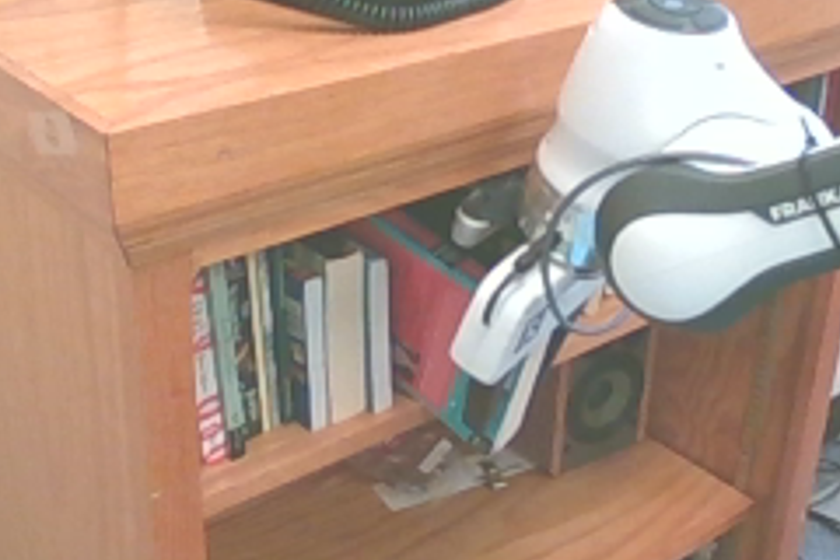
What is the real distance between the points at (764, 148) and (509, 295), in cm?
18.4
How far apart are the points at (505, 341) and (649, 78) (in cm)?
18.9
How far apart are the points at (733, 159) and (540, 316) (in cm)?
19.4
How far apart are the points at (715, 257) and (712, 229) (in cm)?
1.5
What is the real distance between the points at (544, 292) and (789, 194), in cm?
21.4
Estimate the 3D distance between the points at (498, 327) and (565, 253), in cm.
6.5
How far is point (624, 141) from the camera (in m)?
0.840
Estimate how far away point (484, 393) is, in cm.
100.2
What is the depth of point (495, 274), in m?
0.887
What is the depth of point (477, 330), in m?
0.899
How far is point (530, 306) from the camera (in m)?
0.881
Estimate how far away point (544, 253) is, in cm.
88.7
